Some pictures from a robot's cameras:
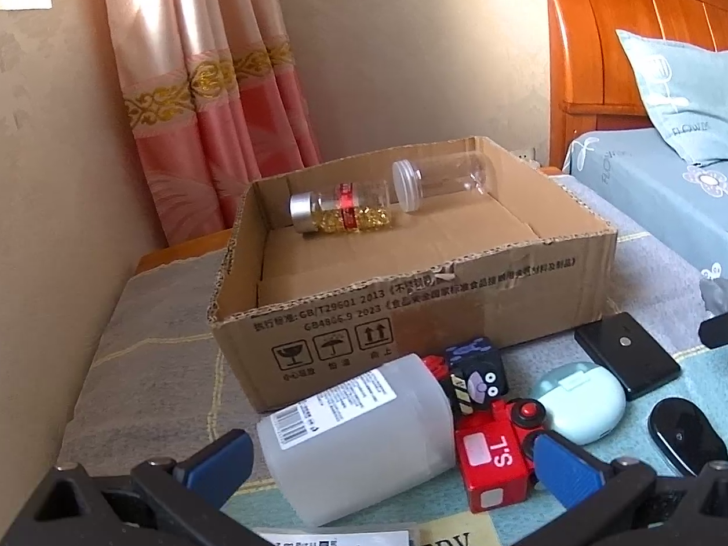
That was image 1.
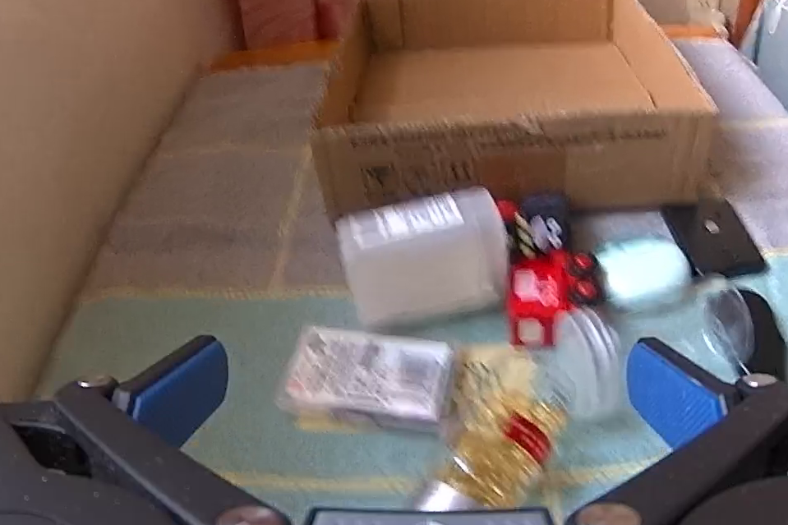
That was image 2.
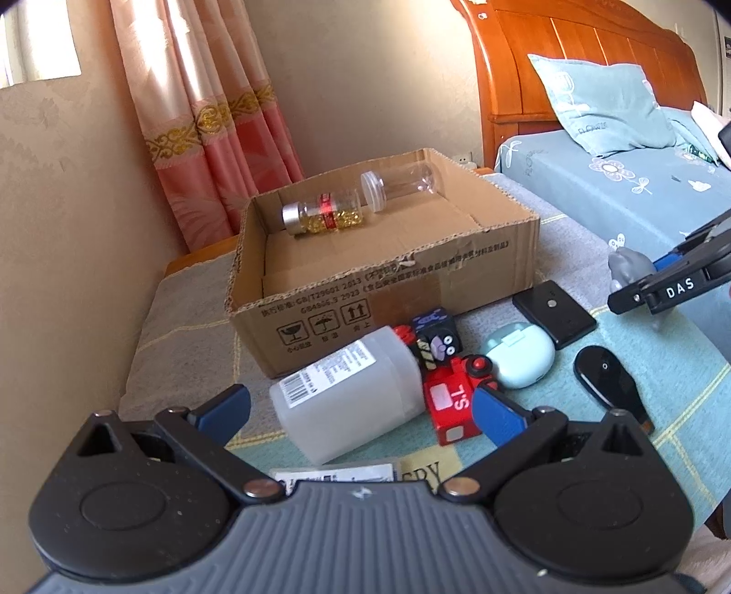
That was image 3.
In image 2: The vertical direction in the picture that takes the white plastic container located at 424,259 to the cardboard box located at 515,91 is up.
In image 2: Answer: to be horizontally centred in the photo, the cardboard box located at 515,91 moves left.
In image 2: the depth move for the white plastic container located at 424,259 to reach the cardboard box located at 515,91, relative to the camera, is farther
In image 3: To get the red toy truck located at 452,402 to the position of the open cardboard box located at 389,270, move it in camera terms 3.7 centimeters to the left, 8.3 centimeters up and 3.5 centimeters forward.
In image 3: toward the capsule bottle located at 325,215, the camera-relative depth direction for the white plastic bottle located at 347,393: farther
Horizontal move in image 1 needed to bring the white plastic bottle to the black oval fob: right.
